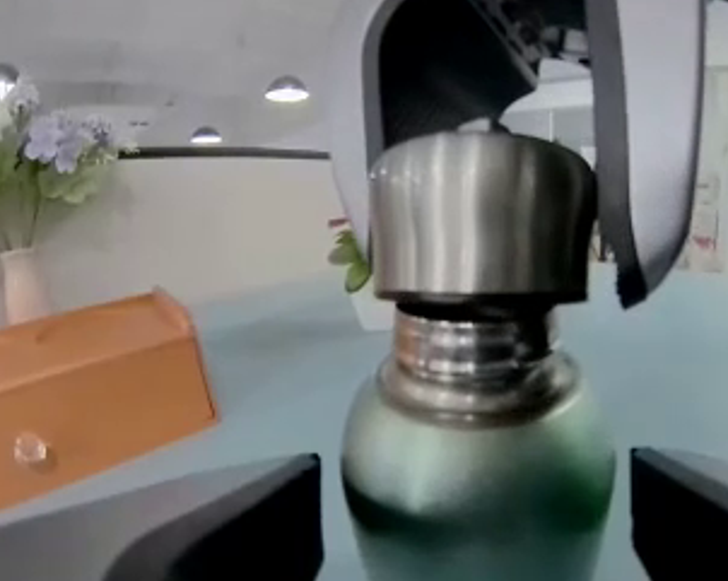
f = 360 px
### How far back from the lens is the spot at [538, 480] in cm? Digits only.
6.0

### If I drew a straight line from the spot at [425, 398] to the spot at [362, 476], how long would it be in cm? Digits only.
2.4

### Can you estimate how far the spot at [512, 153] is from the spot at [538, 480] in cm? Digits only.
6.9

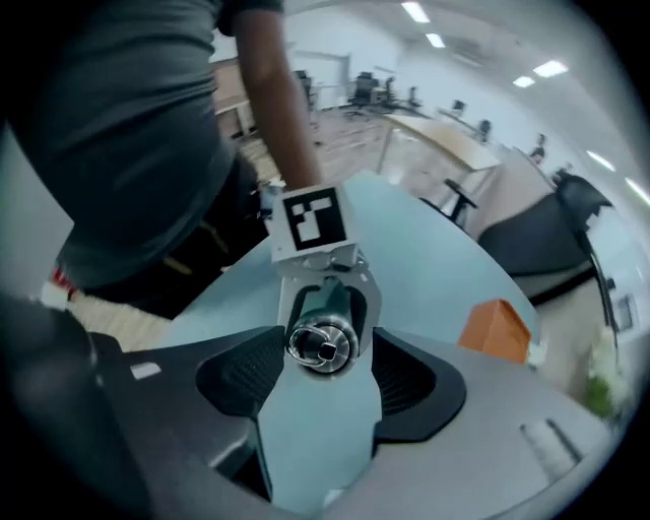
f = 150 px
### How far back from the lens is the spot at [298, 209] in cm? Digits only.
12.9

### If I drew a straight line from the spot at [392, 298] to the spot at [267, 371], how long would it be in cm? Digits only.
25.0

### Can you estimate how far the spot at [433, 142] is from the spot at [298, 209] in cm? Digits only.
117.0

